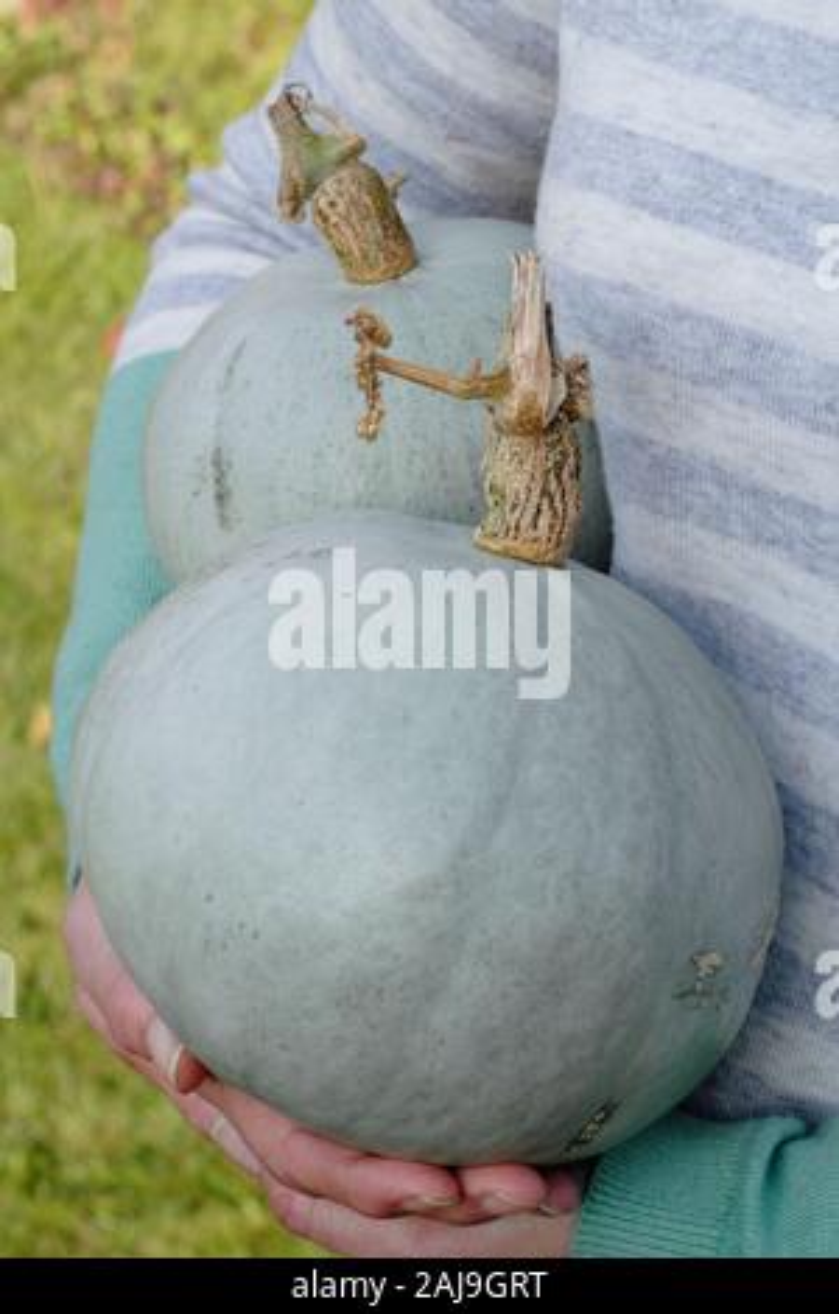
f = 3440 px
The real-world width of the large pale green squash @ [432, 862] is close to 230 mm.
